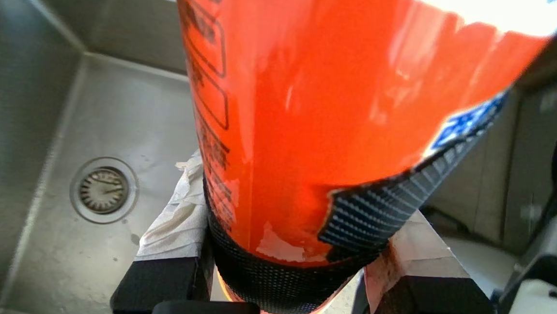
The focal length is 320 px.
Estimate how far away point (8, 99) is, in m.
0.453
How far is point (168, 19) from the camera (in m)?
0.423
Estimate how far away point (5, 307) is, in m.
0.511
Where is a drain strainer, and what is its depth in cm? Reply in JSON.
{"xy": [103, 188], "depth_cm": 54.9}
